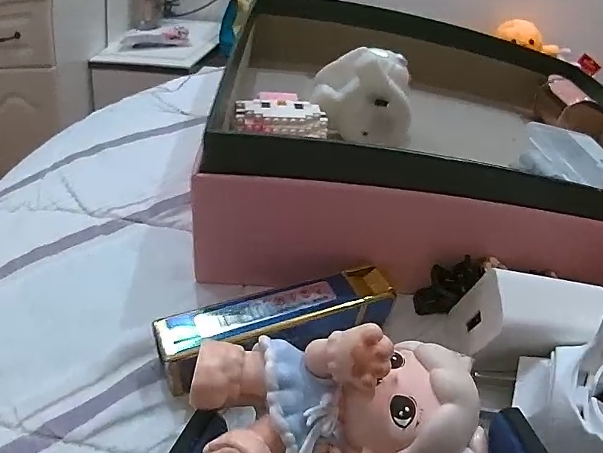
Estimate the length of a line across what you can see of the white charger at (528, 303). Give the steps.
Physical size ≈ 2.6 cm
Edge pixels: (523, 356), (532, 274)
Apparent size = √((532 - 523)² + (356 - 274)²) = 82 px
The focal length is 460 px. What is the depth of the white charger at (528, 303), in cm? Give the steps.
Depth = focal length × physical size / apparent size = 460 × 2.6 / 82 = 14.6 cm
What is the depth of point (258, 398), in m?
0.10
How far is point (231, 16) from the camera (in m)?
1.03
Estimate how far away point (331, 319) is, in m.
0.14
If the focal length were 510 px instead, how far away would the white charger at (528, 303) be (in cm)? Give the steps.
Depth = focal length × physical size / apparent size = 510 × 2.6 / 82 = 16.2 cm
